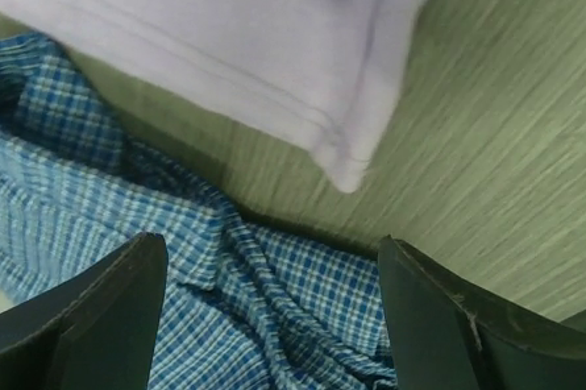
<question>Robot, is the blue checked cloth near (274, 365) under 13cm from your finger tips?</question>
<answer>yep</answer>
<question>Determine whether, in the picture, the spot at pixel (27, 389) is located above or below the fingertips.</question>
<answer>below</answer>
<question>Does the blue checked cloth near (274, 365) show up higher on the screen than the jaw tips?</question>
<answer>nope</answer>
